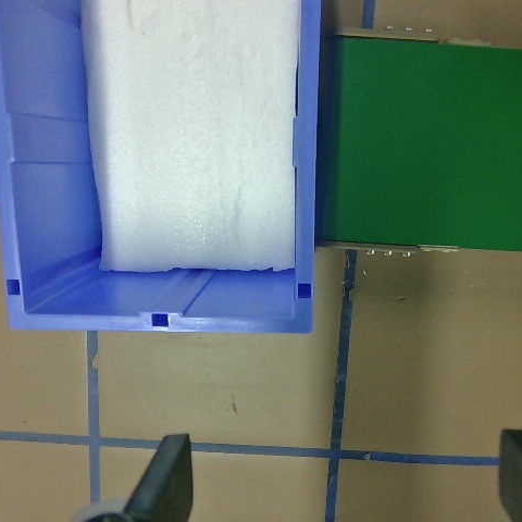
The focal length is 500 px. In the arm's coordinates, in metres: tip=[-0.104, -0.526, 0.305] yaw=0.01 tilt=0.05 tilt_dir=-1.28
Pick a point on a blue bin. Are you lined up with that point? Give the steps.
Blue bin: at (58, 290)
Going straight down, the gripper lands at: (319, 308)
Gap right in the picture ≈ -0.191 m
Gap up in the picture ≈ 0.007 m
Picture right, in the arm's axes = (cos(yaw), sin(yaw)) = (cos(0.01), sin(0.01)) = (1.000, 0.010)
Picture up, in the arm's axes = (-sin(yaw), cos(yaw)) = (-0.010, 1.000)
Move = gap right × picture right + gap up × picture up = -0.191 × (1.000, 0.010) + 0.007 × (-0.010, 1.000) = (-0.191, 0.005) m
Goal = tip + move = (-0.104, -0.526) + (-0.191, 0.005) = (-0.295, -0.521) m
Distance to move = √((-0.191)² + 0.005²) = 0.191 m
Lined up (within 0.02 m)? 0.191 ≥ 0.02, so no
